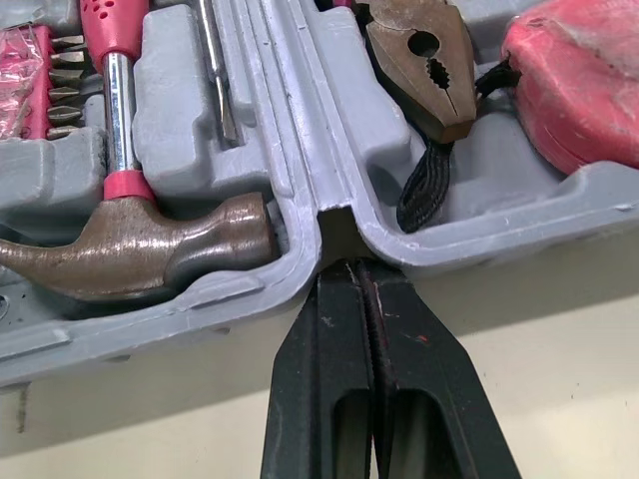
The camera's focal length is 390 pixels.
**How much distance separates the camera from point 580,221 (inches)?**
approximately 3.0in

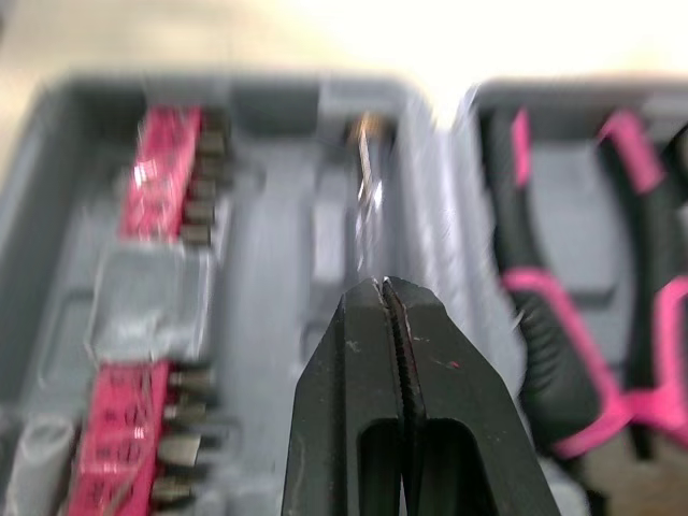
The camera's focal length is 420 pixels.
**How much distance separates the camera from point 230,337 (inches)?**
approximately 4.2in

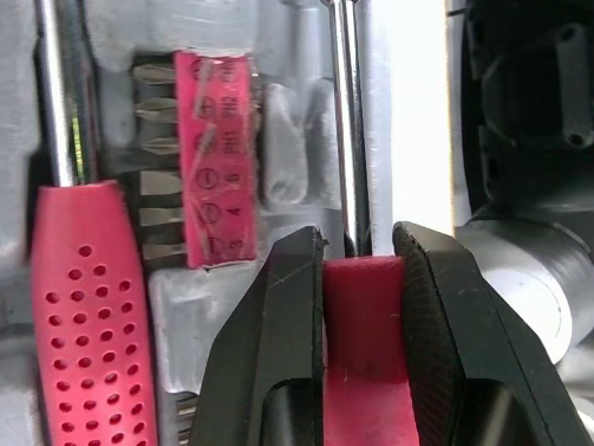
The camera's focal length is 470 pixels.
**How much distance separates the camera from point 167,271 (inches)?**
approximately 4.1in

